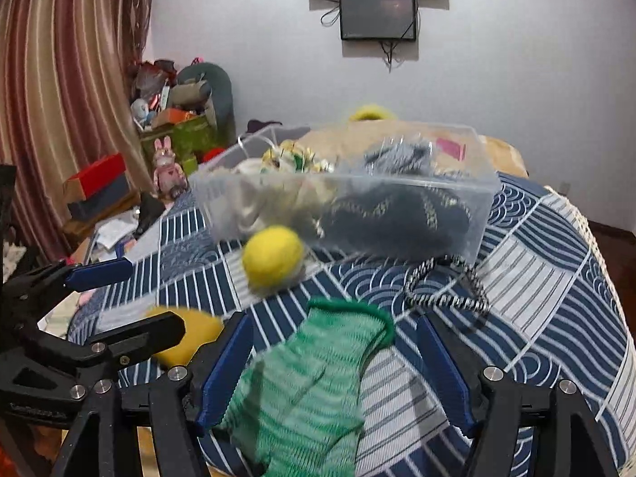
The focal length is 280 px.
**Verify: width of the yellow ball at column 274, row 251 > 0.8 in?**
Yes

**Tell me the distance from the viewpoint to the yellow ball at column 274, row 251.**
7.5 in

